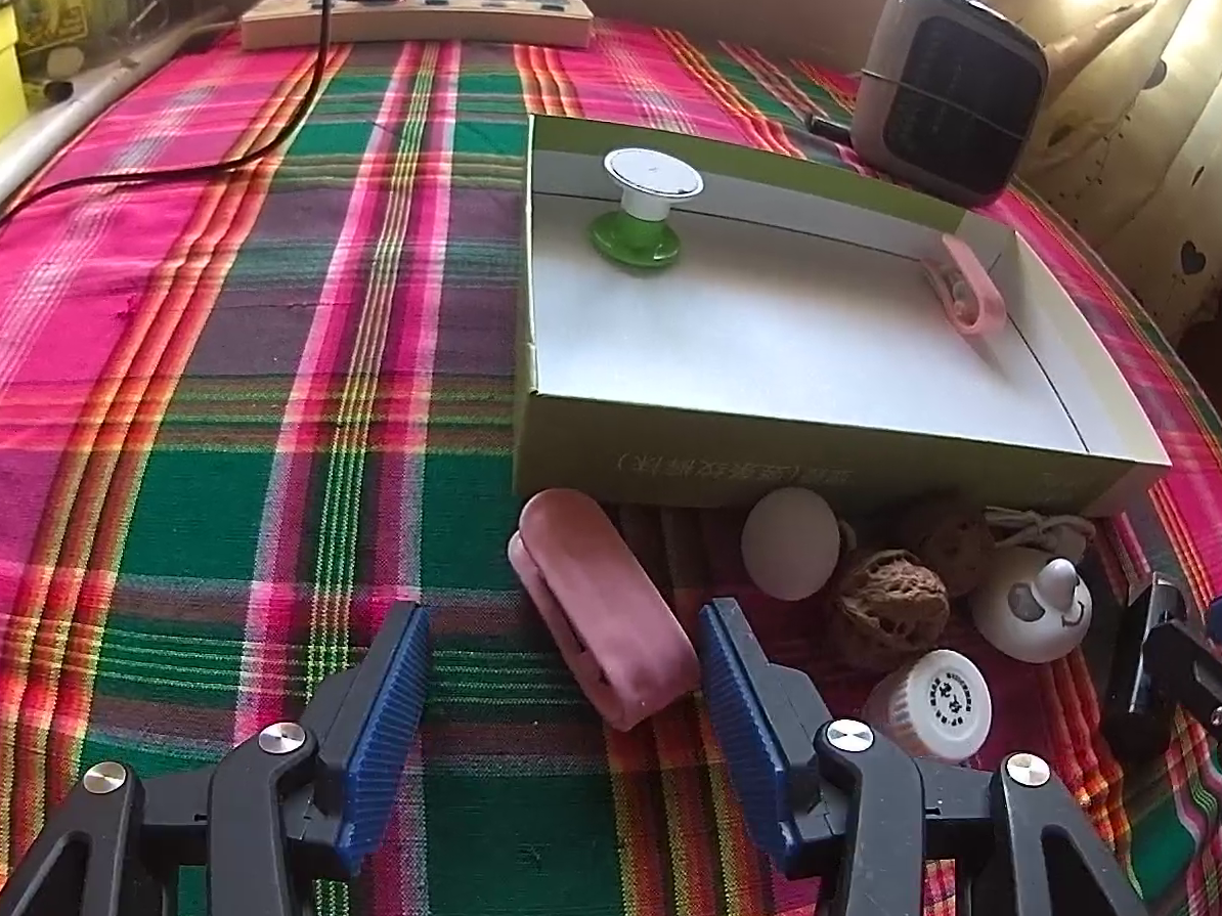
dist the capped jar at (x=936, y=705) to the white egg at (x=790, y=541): 5 cm.
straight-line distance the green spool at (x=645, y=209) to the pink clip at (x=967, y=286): 15 cm.
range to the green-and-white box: 14 cm.
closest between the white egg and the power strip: The white egg.
